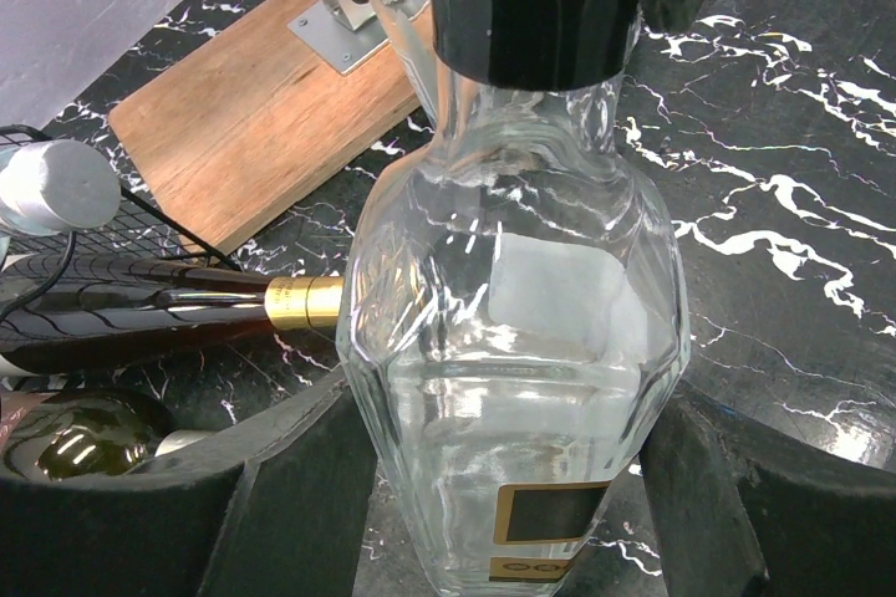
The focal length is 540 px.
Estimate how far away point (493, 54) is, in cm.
6.8
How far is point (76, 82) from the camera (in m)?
0.51
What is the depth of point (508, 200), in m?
0.09
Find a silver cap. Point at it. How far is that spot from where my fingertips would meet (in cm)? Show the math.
Where the fingertips would meet: pixel (509, 367), depth: about 14.9 cm
Silver cap: pixel (60, 187), depth: about 19.3 cm
Ahead = object depth - fingertip depth = 19.3 - 14.9 = 4.4 cm
Right of the fingertips: about -16.4 cm
Down from the fingertips: about -6.0 cm
Distance = sqrt(ahead^2 + right^2 + down^2) = sqrt(4.4^2 + (-16.4)^2 + (-6.0)^2) = 18.0 cm
